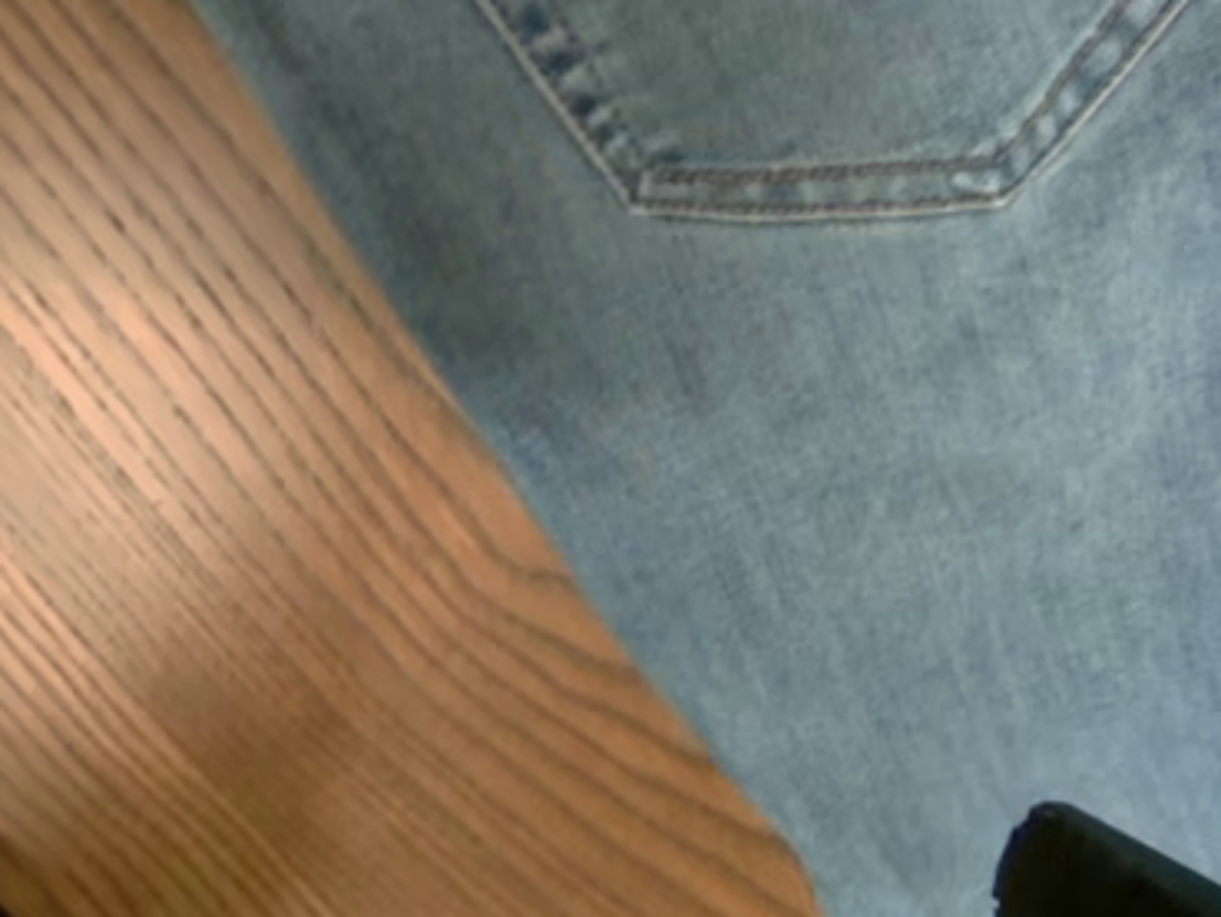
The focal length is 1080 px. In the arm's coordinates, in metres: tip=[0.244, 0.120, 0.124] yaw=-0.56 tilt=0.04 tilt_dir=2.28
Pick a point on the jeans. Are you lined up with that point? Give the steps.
Jeans: pixel (941, 206)
Where the gripper would land: (524, 343)
Gap right in the image ≈ 0.078 m
Gap up in the image ≈ 0.030 m
Image right, in the arm's axes = (cos(yaw), sin(yaw)) = (cos(-0.56), sin(-0.56)) = (0.847, -0.531)
Image up, in the arm's axes = (-sin(yaw), cos(yaw)) = (0.531, 0.847)
Move = gap right * image right + gap up * image up = 0.078 * (0.847, -0.531) + 0.030 * (0.531, 0.847) = (0.082, -0.016) m
Goal = tip + move = (0.244, 0.120) + (0.082, -0.016) = (0.326, 0.104) m
Length of the move = sqrt(0.082^2 + (-0.016)^2) = 0.084 m
Lined up (within 0.02 m)? 0.084 >= 0.02, so no
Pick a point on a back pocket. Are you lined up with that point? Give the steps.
Back pocket: pixel (822, 41)
Where the gripper would land: (524, 343)
Gap right in the image ≈ 0.052 m
Gap up in the image ≈ 0.058 m
Image right, in the arm's axes = (cos(yaw), sin(yaw)) = (cos(-0.56), sin(-0.56)) = (0.847, -0.531)
Image up, in the arm's axes = (-sin(yaw), cos(yaw)) = (0.531, 0.847)
Move = gap right * image right + gap up * image up = 0.052 * (0.847, -0.531) + 0.058 * (0.531, 0.847) = (0.075, 0.022) m
Goal = tip + move = (0.244, 0.120) + (0.075, 0.022) = (0.319, 0.142) m
Length of the move = sqrt(0.075^2 + 0.022^2) = 0.078 m
Lined up (within 0.02 m)? 0.078 >= 0.02, so no
